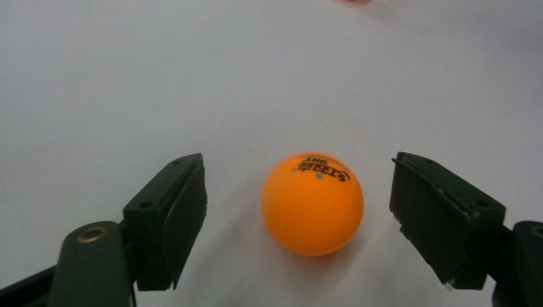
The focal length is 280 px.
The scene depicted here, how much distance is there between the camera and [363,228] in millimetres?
129

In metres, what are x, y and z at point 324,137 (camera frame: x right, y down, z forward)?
(0.031, -0.010, 0.165)

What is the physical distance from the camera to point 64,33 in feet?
0.748

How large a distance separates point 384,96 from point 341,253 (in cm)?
12.0

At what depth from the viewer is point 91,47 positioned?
216 millimetres

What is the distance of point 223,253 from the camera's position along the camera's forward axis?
0.391 feet

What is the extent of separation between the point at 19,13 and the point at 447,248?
35.3cm

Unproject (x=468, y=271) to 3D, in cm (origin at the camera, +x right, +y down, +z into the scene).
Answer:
(4.8, 2.9, 6.7)

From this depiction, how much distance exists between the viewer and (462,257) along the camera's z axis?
66mm

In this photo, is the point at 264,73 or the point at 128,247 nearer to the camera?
the point at 128,247

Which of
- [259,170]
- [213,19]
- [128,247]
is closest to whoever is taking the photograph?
[128,247]

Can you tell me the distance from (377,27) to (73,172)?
26.4 centimetres

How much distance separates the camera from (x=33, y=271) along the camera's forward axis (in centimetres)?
11.1

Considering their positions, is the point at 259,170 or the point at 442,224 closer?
the point at 442,224

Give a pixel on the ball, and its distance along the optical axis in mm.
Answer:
[314, 204], 94 mm

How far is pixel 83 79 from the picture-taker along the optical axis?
191mm

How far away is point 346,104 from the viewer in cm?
18.5

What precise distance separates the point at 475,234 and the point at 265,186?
66 mm
